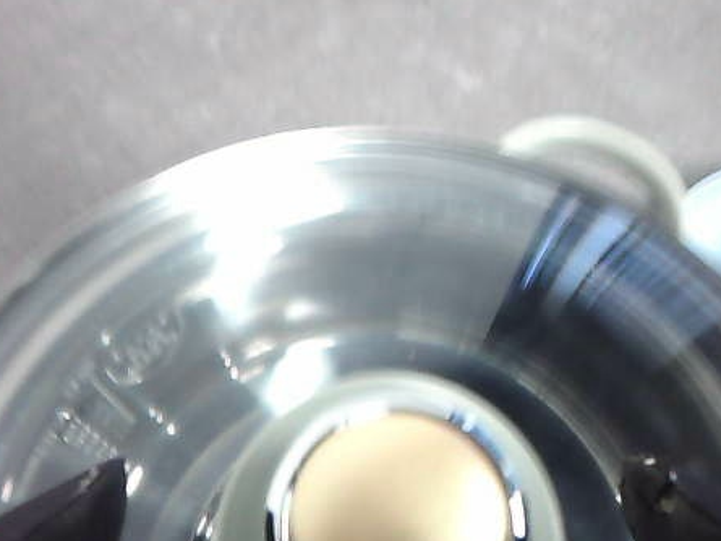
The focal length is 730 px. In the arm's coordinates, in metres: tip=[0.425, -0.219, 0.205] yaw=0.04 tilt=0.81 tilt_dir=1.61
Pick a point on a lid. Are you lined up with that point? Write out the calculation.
Lid: at (281, 268)
Spot straight below the gripper: (377, 478)
Gap right in the picture ≈ -0.031 m
Gap up in the picture ≈ 0.088 m
Picture right, in the arm's axes = (cos(yaw), sin(yaw)) = (cos(0.04), sin(0.04)) = (0.999, 0.040)
Picture up, in the arm's axes = (-sin(yaw), cos(yaw)) = (-0.040, 0.999)
Move = gap right × picture right + gap up × picture up = -0.031 × (0.999, 0.040) + 0.088 × (-0.040, 0.999) = (-0.034, 0.087) m
Target = tip + move = (0.425, -0.219) + (-0.034, 0.087) = (0.391, -0.132) m
Length of the move = √((-0.034)² + 0.087²) = 0.093 m
Lined up (within 0.02 m)? 0.093 ≥ 0.02, so no
